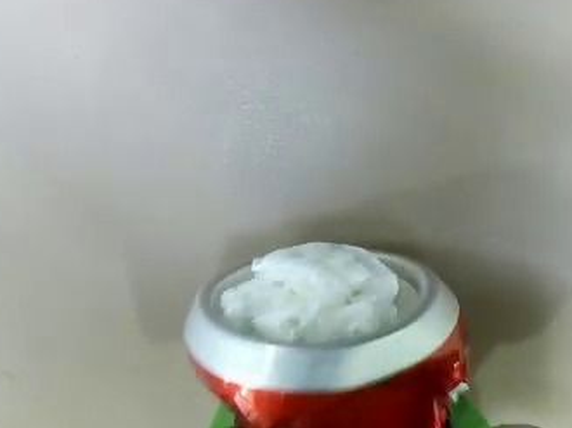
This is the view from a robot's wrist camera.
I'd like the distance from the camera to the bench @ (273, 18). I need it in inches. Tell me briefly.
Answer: Approximately 5 inches.
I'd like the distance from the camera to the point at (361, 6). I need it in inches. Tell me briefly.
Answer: Approximately 5 inches.
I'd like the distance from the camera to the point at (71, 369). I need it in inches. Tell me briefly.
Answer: Approximately 6 inches.
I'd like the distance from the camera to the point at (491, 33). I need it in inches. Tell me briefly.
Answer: Approximately 5 inches.
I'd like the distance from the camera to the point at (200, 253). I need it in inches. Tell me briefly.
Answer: Approximately 6 inches.
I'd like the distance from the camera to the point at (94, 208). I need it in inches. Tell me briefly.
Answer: Approximately 6 inches.
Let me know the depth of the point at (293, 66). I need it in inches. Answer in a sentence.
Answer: Its depth is about 5 inches.
